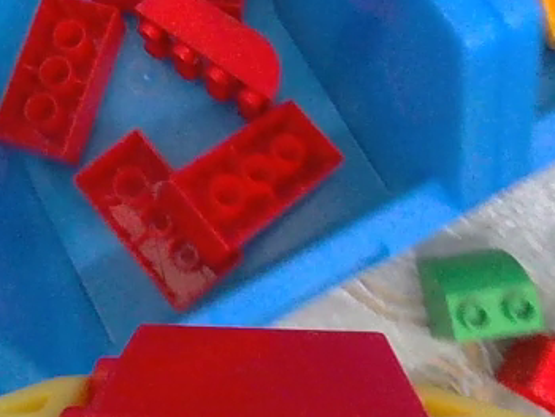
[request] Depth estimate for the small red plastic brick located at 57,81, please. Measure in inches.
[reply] 9.8in.
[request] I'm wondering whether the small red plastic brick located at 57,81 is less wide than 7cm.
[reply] Yes.
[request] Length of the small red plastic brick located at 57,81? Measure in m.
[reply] 0.064m.
